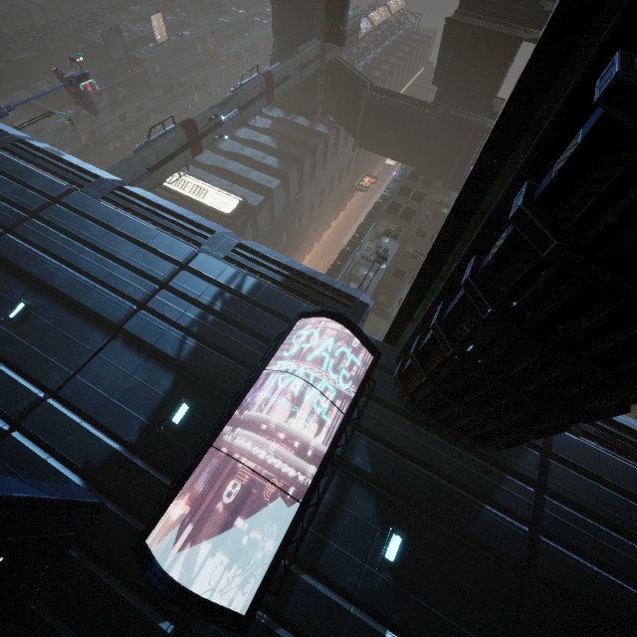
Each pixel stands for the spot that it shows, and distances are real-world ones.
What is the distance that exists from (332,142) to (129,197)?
32.2m

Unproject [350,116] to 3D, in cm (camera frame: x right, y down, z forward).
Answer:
(330, -2055, 3247)

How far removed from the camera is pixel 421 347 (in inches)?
276

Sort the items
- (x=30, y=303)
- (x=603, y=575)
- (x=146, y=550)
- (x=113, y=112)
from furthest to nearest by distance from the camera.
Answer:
(x=113, y=112), (x=30, y=303), (x=603, y=575), (x=146, y=550)

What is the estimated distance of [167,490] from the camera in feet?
23.7

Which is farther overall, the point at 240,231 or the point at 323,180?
the point at 323,180

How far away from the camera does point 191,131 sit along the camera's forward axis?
20.5 m

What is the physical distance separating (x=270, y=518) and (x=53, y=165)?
16.7 meters

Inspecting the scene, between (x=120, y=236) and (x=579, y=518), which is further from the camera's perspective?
(x=120, y=236)

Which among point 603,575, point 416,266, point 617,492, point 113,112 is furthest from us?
point 113,112

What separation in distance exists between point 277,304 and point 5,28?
8512 cm

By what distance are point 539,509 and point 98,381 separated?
1174cm

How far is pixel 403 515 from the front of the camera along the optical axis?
754cm

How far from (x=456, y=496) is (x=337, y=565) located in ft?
10.4

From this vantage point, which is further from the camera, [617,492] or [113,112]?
[113,112]

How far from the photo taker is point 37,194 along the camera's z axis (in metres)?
12.1

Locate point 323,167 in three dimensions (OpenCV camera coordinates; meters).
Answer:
(0.69, -19.07, 40.28)

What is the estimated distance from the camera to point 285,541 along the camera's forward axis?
21.6ft

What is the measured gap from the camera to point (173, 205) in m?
13.5

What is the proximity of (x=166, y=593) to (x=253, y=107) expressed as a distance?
28.7m

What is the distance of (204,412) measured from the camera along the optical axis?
845 cm

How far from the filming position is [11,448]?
749cm

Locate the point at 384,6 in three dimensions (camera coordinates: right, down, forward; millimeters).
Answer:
(10657, -50240, 51281)
